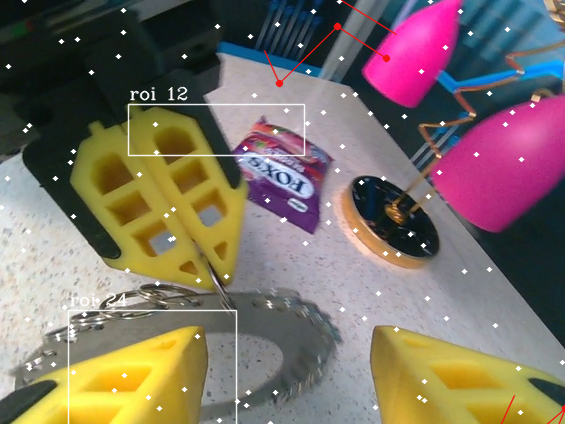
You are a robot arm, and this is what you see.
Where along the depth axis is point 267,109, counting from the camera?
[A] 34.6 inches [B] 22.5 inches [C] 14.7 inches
B
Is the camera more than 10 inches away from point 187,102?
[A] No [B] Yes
A
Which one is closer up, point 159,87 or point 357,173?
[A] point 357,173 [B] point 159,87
B
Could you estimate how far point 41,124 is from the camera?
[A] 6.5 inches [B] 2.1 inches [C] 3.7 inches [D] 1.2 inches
C
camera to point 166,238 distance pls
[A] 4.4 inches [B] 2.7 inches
A
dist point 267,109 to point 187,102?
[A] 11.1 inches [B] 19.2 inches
B
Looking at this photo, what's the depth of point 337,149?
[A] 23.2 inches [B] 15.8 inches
A
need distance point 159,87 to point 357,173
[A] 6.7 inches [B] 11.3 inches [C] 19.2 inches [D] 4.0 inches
C
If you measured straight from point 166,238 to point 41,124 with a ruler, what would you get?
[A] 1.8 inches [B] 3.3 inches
A
